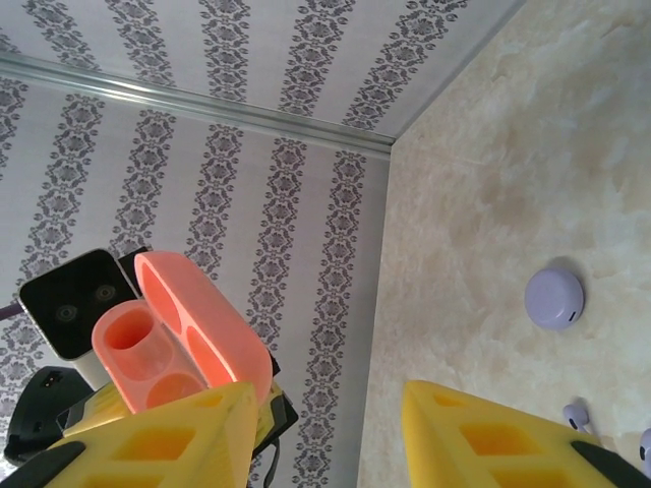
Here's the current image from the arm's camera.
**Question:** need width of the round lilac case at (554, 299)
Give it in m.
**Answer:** 0.044 m

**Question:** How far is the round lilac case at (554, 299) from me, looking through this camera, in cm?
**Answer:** 30.3 cm

